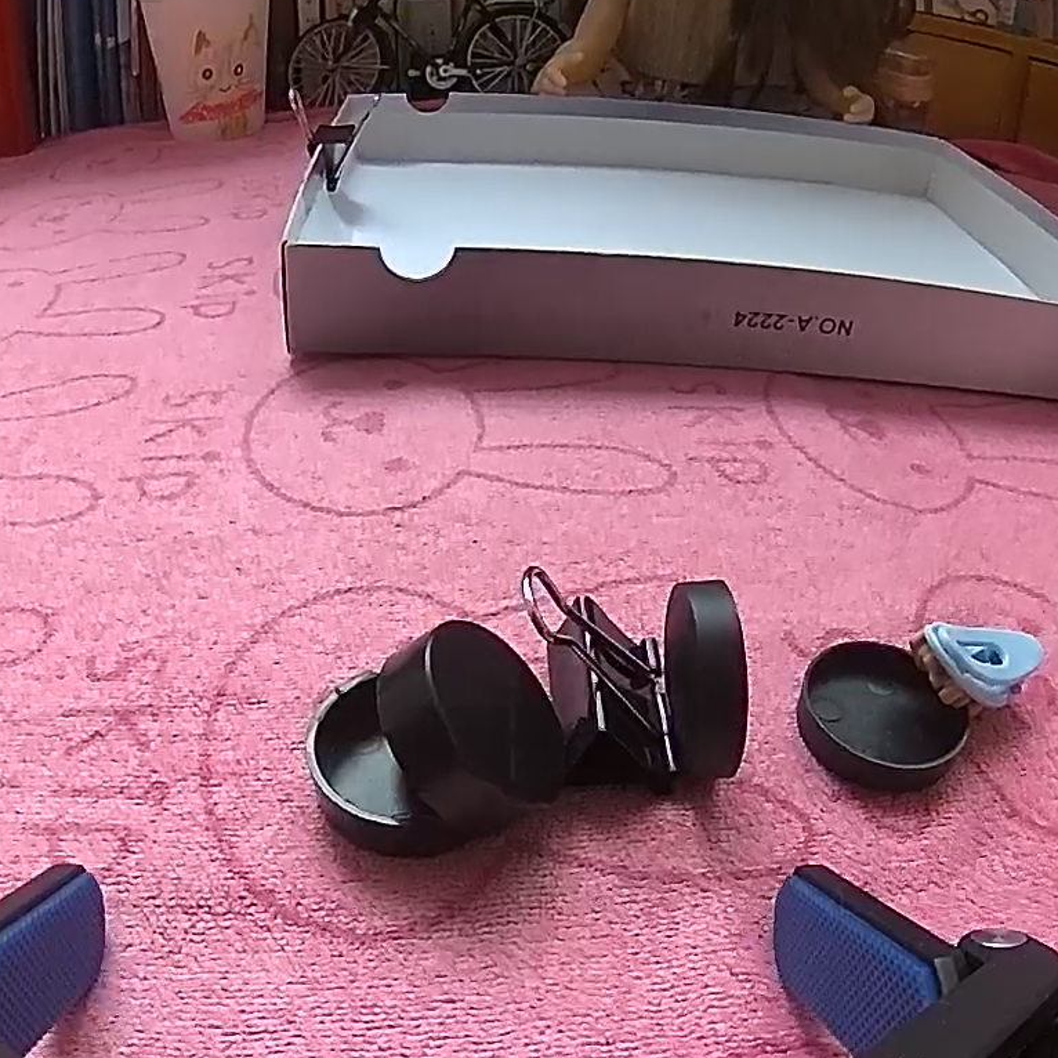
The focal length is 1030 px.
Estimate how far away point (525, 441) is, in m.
0.26
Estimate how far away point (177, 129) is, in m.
0.51
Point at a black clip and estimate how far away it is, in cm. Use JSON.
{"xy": [612, 680], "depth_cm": 17.3}
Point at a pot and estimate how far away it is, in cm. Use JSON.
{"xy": [474, 714], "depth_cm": 15.4}
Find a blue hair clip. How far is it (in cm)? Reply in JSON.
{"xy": [985, 659], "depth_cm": 18.6}
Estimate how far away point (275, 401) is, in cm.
27.5
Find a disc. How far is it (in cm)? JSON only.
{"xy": [709, 659], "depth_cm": 15.7}
